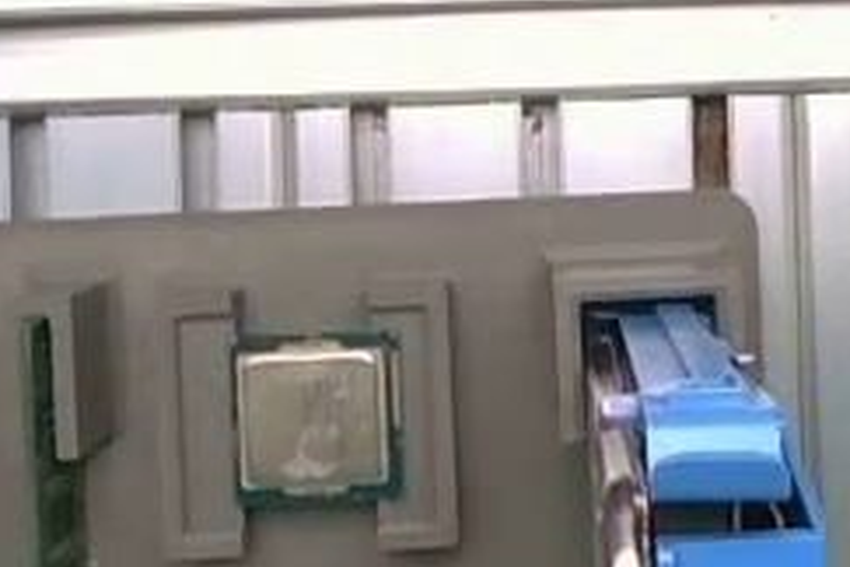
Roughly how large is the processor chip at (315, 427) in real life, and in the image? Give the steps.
True size ≈ 3.5 cm
Edges: (312, 338), (318, 499)
Apparent size = √((318 − 312)² + (499 − 338)²) = 161 px
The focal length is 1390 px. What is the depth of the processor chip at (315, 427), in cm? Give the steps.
Depth = focal length × true size ÷ apparent size = 1390 × 3.5 ÷ 161 = 30.2 cm
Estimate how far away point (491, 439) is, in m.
0.310
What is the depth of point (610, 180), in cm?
31.9
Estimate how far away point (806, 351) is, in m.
0.321
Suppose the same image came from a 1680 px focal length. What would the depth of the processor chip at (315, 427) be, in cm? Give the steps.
Depth = focal length × true size ÷ apparent size = 1680 × 3.5 ÷ 161 = 36.5 cm
